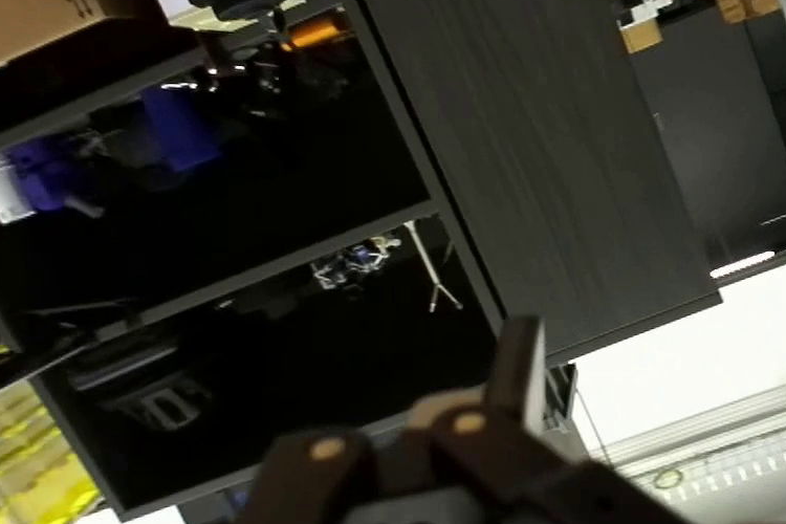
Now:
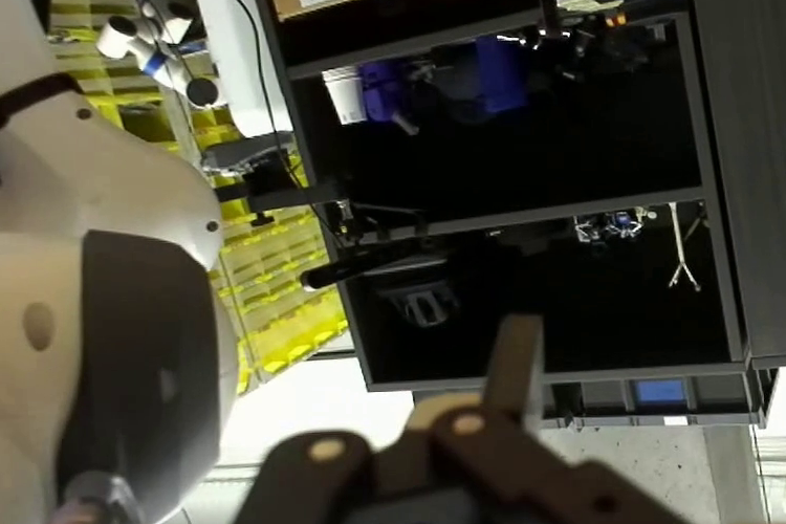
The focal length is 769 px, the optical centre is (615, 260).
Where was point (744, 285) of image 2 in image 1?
[502, 289]
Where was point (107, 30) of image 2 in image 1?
out of view
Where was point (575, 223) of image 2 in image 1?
[315, 270]
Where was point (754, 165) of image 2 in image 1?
[477, 164]
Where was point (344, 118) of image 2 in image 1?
[3, 217]
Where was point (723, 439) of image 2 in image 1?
hidden
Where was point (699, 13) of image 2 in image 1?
[377, 18]
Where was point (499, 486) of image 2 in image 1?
on the gripper
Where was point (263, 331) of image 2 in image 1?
[30, 492]
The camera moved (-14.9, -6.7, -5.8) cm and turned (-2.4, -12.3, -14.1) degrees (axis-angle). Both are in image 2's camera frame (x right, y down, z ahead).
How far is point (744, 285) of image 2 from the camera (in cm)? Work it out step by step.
In image 1: (502, 289)
Lens distortion: small
With the camera's turn undone = (502, 289) rotated by (2.4, 12.3, 14.1) degrees = (667, 249)
Shift in x = 667 - 744 = -77 px
Pixels from centre = 667 - 615 = 52 px
Depth = (focal length * move right - pixels from centre * move ahead) / shift = (769 * (-14.9) - 52 * (-5.8)) / (-77) = (-11458.1 - (-301.6)) / (-77) = -11156.5 / (-77) = 144.9 cm
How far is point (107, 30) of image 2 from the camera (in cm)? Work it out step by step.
In image 1: out of view, so can't triangulate
Depth by eye: about 282.8 cm
